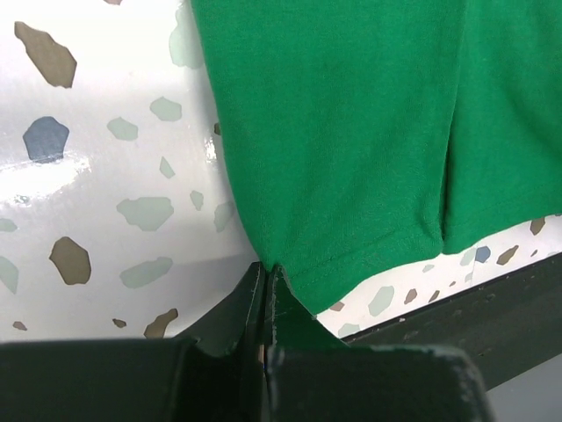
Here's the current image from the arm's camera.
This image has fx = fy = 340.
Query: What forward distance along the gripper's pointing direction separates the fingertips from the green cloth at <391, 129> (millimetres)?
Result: 50 millimetres more.
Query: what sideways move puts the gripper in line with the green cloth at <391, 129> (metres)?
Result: 0.056 metres right, more or less.
